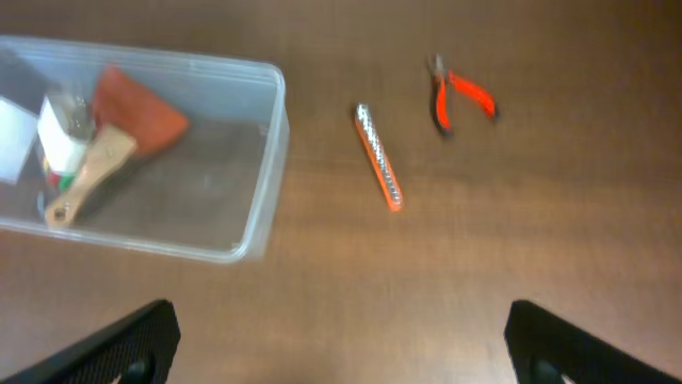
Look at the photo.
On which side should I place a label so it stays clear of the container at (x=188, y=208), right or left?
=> Right
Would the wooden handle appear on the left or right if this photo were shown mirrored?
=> Right
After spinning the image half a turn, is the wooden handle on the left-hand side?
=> No
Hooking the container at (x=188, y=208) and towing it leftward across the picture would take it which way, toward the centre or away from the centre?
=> Away from the centre
